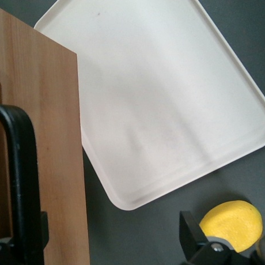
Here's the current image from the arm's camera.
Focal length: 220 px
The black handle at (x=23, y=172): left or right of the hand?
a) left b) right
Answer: a
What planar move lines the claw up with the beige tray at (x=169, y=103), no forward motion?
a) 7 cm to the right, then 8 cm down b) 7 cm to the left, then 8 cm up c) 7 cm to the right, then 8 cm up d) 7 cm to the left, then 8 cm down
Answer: c
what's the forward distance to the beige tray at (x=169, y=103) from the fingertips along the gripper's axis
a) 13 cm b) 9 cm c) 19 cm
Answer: c
